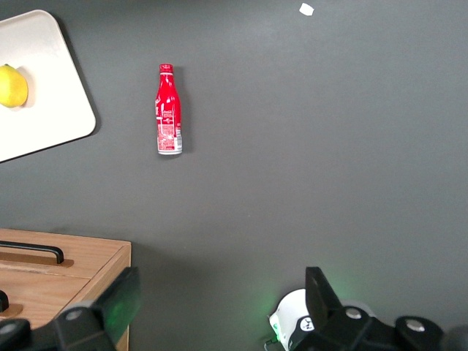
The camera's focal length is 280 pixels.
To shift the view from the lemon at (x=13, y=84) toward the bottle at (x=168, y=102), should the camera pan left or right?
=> right
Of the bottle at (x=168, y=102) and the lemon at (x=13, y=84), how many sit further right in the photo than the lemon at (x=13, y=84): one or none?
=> one
